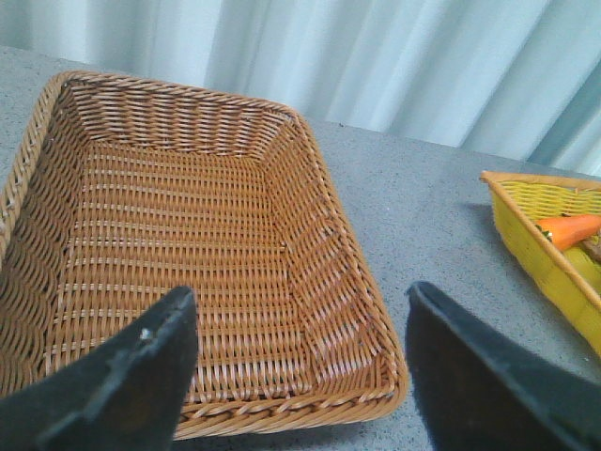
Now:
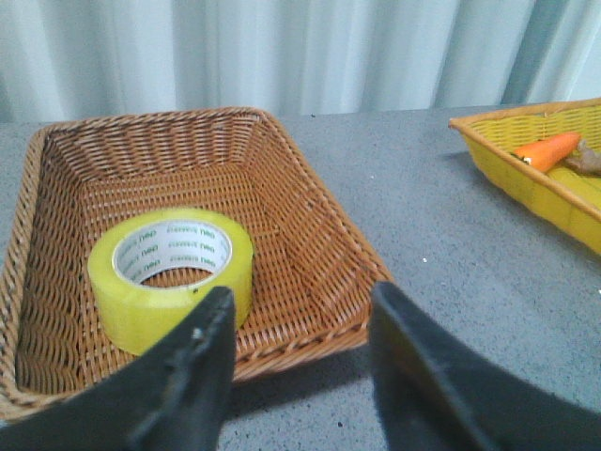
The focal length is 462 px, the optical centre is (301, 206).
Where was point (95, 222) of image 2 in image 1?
[94, 189]
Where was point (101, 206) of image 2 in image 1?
[105, 173]
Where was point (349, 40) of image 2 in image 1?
[398, 58]
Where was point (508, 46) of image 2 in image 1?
[552, 106]
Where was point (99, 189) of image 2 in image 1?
[106, 152]
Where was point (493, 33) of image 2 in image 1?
[542, 89]
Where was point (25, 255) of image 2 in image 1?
[13, 220]
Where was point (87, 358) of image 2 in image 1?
[53, 351]
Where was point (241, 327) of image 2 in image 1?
[225, 355]
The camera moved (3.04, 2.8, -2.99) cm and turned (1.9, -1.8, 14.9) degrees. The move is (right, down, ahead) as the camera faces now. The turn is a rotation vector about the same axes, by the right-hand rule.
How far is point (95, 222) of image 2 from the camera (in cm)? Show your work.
Match in image 1: (94, 189)
Lens distortion: small
Corrected for the turn = (94, 189) rotated by (-1.9, 1.8, -14.9) degrees = (115, 256)
Disparity in y = 256 - 222 = 34 px
Pixels from centre = 256 - 206 = 50 px
Depth = (focal length * move down - pixels from centre * move ahead) / disparity = (462 * 2.8 - 50 * (-2.99)) / 34 = (1293.6 - (-149.5)) / 34 = 1443.1 / 34 = 42.4 cm
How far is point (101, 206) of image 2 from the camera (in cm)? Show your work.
Match in image 1: (105, 173)
Lens distortion: small
Corrected for the turn = (105, 173) rotated by (-1.9, 1.8, -14.9) degrees = (122, 237)
Disparity in y = 237 - 206 = 31 px
Pixels from centre = 237 - 206 = 31 px
Depth = (focal length * move down - pixels from centre * move ahead) / disparity = (462 * 2.8 - 31 * (-2.99)) / 31 = (1293.6 - (-92.69)) / 31 = 1386.29 / 31 = 44.7 cm
